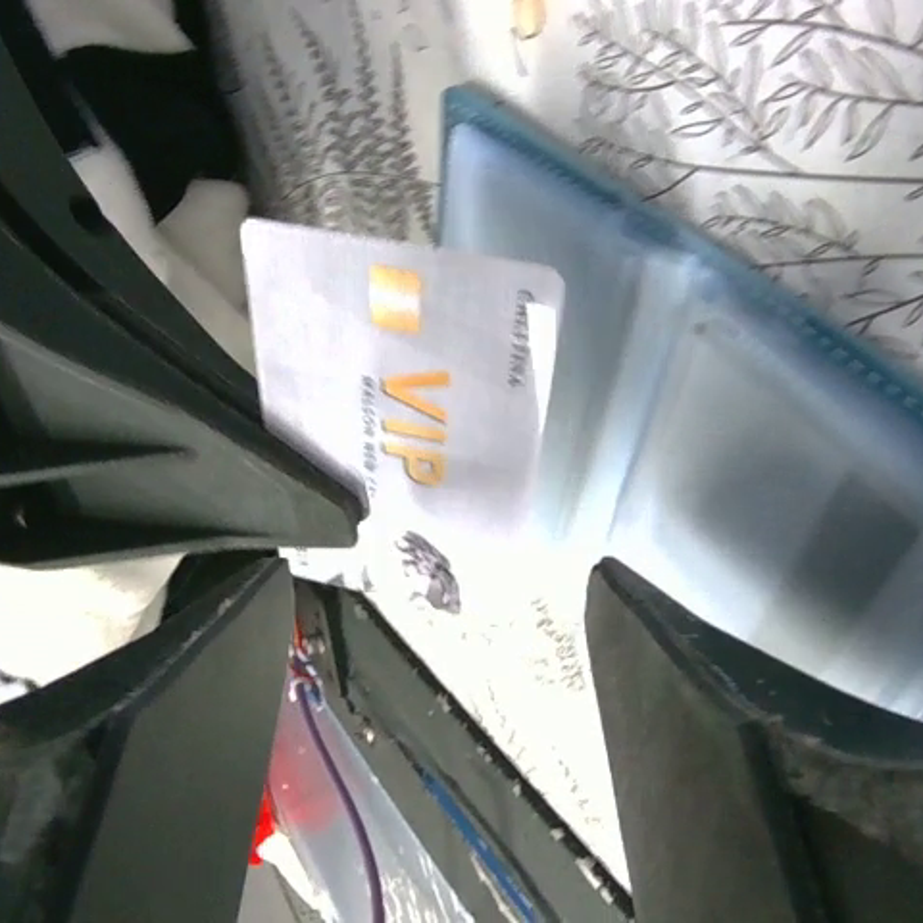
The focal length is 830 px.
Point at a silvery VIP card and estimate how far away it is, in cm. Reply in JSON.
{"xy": [400, 356], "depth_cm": 14.4}
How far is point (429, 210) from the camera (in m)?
0.217
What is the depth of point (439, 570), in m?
0.175
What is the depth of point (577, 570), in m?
0.204
